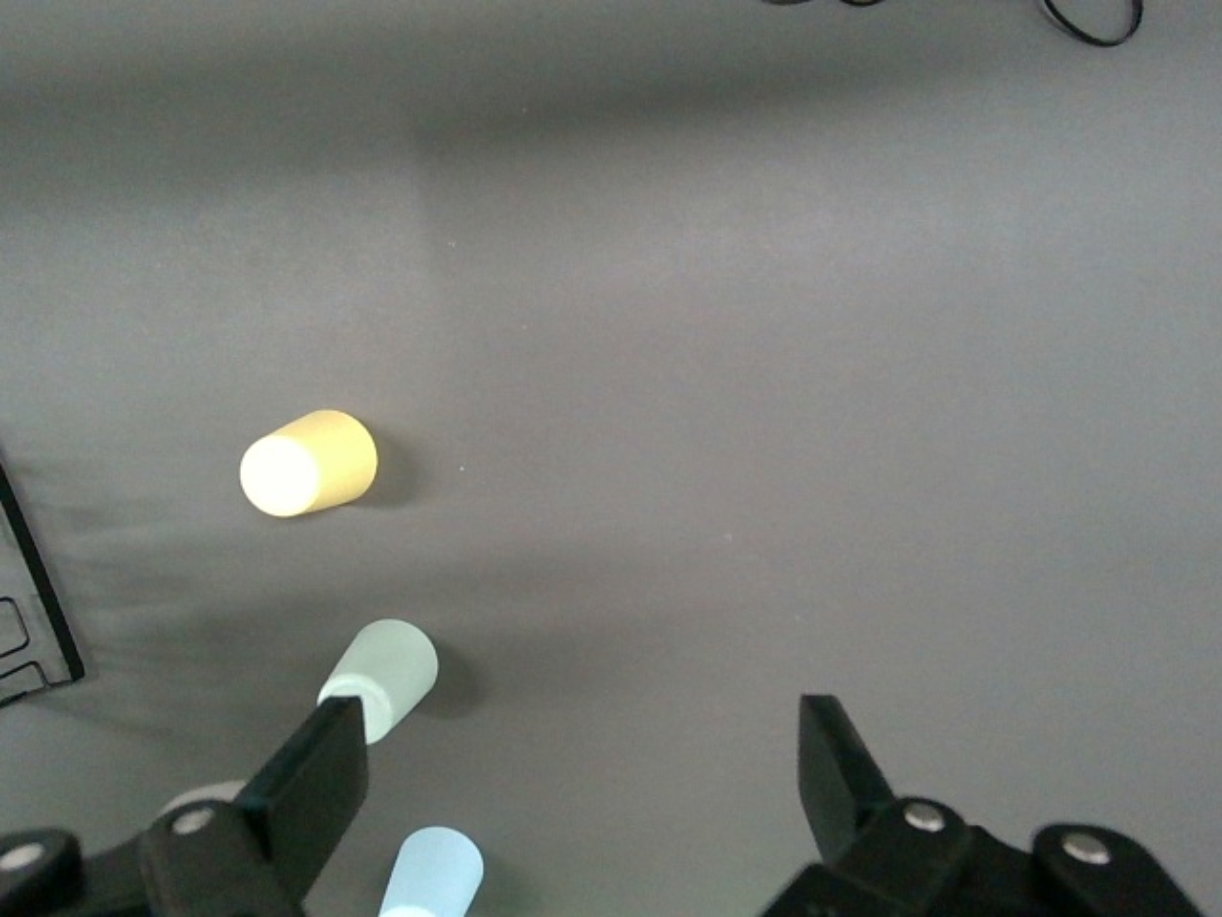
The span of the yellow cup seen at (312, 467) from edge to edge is 67 millimeters.
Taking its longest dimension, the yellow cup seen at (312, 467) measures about 100 millimeters.
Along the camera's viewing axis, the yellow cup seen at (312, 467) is 506 millimeters out.
